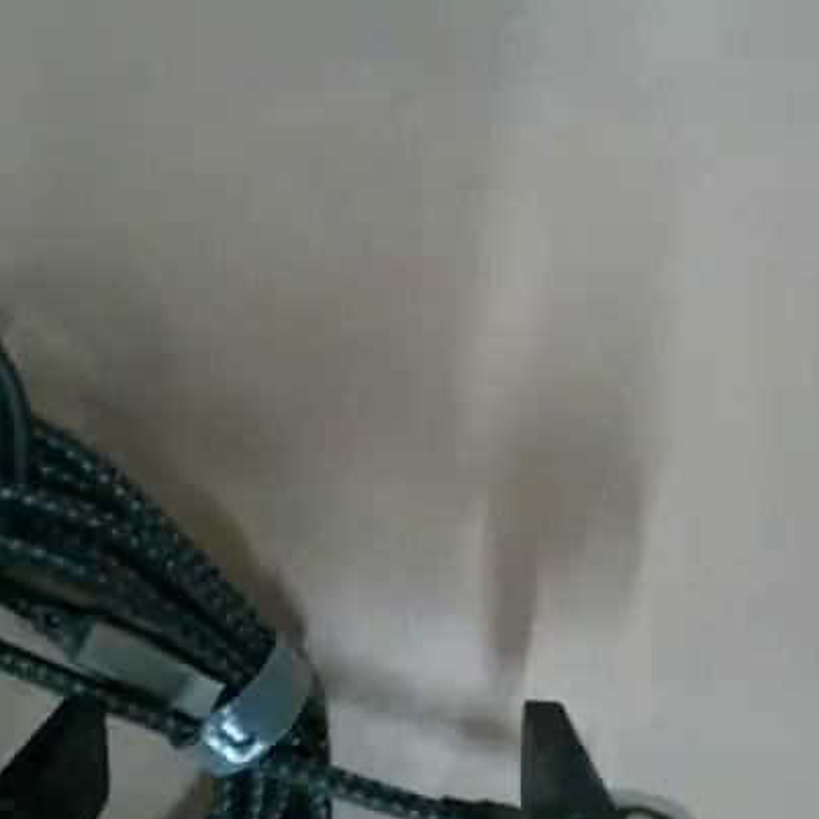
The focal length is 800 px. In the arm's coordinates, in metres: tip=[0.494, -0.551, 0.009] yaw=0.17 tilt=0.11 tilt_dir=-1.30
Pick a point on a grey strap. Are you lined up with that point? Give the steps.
Grey strap: pixel (256, 711)
Where the gripper would land: (320, 702)
Error right in the image ≈ -0.011 m
Error up in the image ≈ 0.006 m
Image right, in the arm's axes = (cos(yaw), sin(yaw)) = (cos(0.17), sin(0.17)) = (0.986, 0.169)
Image up, in the arm's axes = (-sin(yaw), cos(yaw)) = (-0.169, 0.986)
Move = error right · image right + error up · image up = -0.011 · (0.986, 0.169) + 0.006 · (-0.169, 0.986) = (-0.012, 0.004) m
New position = tip + move = (0.494, -0.551) + (-0.012, 0.004) = (0.482, -0.547) m
Length of the move = √((-0.012)² + 0.004²) = 0.013 m
Lined up (within 0.02 m)? 0.013 < 0.02, so yes
